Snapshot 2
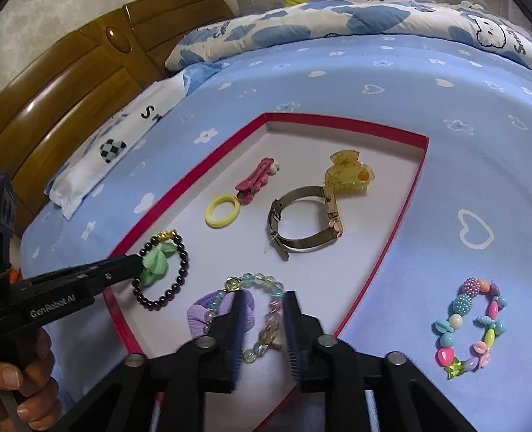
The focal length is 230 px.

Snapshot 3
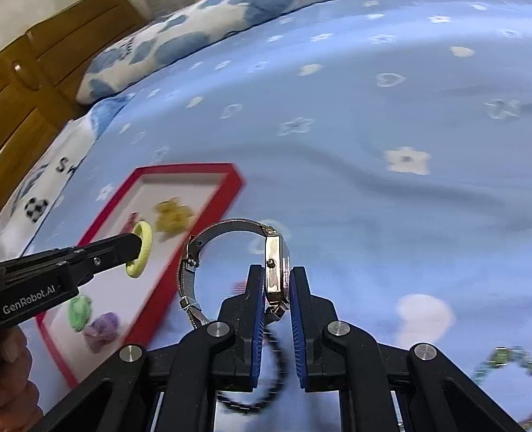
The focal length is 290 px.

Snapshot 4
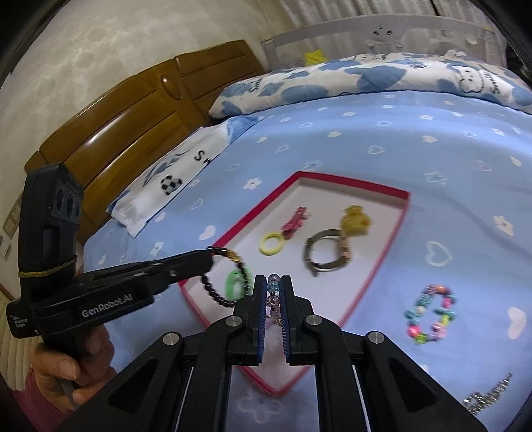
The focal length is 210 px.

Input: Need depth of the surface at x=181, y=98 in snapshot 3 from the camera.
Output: 58.2 cm
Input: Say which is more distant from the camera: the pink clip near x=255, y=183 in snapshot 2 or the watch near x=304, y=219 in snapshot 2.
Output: the pink clip
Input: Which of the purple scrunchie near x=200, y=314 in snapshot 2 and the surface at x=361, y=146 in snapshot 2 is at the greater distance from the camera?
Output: the surface at x=361, y=146 in snapshot 2
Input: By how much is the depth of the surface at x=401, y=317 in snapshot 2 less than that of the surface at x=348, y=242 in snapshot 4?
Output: 13.5 cm
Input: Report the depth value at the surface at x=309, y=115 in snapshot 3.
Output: 33.6 cm
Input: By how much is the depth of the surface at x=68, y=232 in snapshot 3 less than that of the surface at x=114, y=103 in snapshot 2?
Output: 30.9 cm
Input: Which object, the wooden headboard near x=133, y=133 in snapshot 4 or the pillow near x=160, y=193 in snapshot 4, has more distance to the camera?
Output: the wooden headboard
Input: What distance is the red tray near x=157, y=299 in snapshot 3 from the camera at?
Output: 22.9 cm
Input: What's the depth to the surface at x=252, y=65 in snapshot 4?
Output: 123.1 cm
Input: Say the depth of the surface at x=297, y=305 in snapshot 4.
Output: 9.6 cm
